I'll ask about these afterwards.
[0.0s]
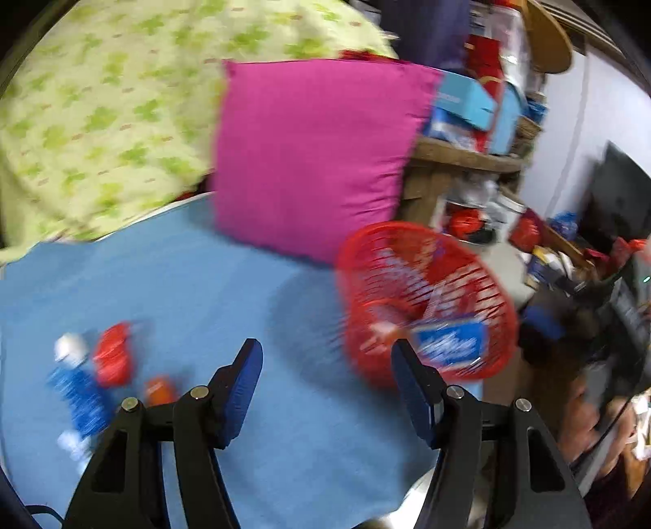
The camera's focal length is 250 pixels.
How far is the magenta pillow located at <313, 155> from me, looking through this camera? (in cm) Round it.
~32 cm
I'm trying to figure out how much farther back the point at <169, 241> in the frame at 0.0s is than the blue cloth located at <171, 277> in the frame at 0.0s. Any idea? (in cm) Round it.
~8 cm
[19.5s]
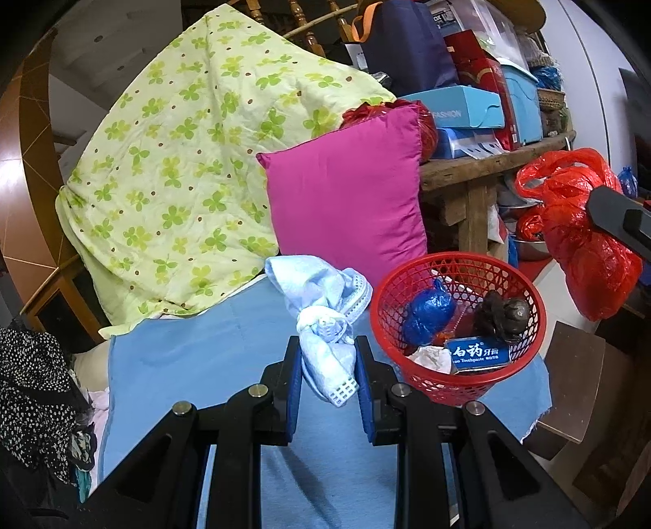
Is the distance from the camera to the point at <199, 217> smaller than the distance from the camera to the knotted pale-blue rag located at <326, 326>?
No
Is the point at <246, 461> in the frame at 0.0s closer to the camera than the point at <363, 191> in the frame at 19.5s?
Yes
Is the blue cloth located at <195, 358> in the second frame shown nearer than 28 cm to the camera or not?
No
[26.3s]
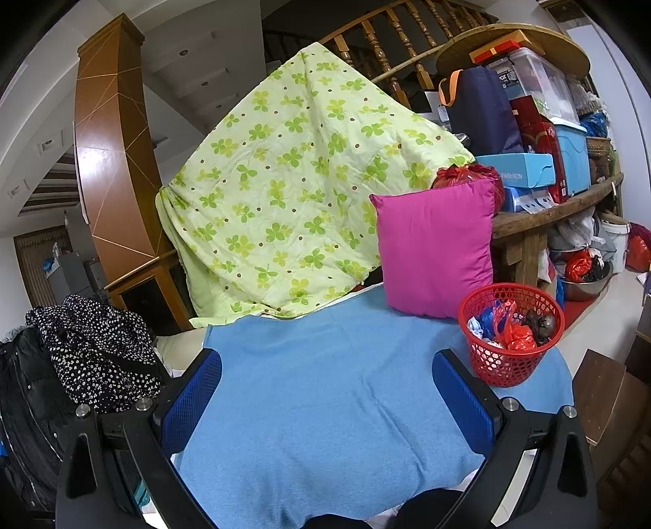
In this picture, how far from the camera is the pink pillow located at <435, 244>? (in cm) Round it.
~58 cm
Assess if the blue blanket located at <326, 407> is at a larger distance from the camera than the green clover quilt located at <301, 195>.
No
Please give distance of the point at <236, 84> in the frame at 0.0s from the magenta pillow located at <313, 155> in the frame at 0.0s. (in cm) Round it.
~22 cm
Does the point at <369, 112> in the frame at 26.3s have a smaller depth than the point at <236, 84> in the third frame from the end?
No
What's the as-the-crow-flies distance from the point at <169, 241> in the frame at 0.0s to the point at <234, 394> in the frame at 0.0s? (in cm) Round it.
~53 cm
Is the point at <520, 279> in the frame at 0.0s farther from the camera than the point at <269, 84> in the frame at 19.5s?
Yes
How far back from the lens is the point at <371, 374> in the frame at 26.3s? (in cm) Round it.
~57 cm
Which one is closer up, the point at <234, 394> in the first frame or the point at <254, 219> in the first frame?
The point at <234, 394> in the first frame
